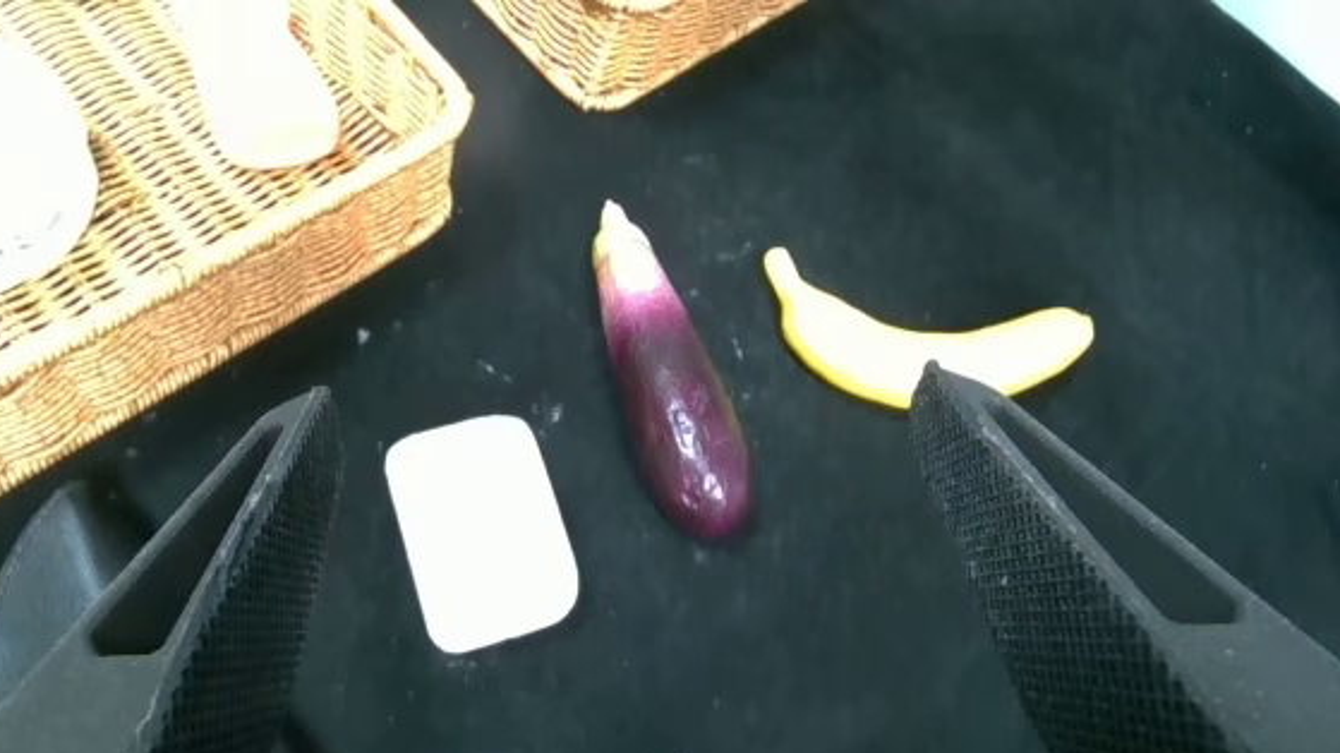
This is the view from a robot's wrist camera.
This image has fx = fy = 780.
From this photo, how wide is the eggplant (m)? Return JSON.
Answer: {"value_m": 0.041}
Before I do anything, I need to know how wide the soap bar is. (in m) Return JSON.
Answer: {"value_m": 0.061}
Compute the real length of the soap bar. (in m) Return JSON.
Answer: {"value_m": 0.087}
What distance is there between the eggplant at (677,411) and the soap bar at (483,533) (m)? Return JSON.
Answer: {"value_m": 0.093}
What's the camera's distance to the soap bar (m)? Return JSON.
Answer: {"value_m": 0.293}
